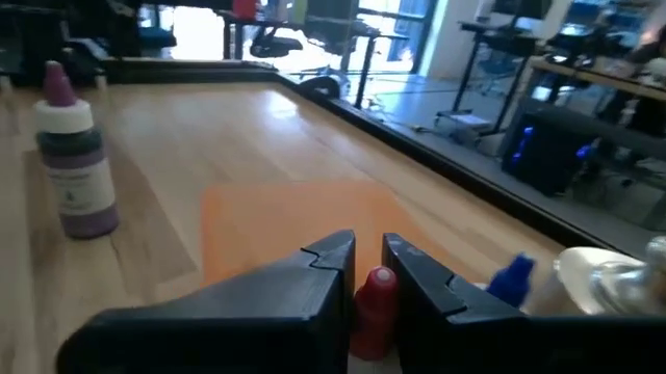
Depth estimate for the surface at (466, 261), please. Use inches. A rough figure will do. ~12 in
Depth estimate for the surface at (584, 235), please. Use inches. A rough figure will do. ~14 in
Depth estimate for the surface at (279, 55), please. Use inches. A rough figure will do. ~124 in
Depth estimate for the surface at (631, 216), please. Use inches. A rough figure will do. ~100 in
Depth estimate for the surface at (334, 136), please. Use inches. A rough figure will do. ~20 in
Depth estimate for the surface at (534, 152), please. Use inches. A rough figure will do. ~109 in
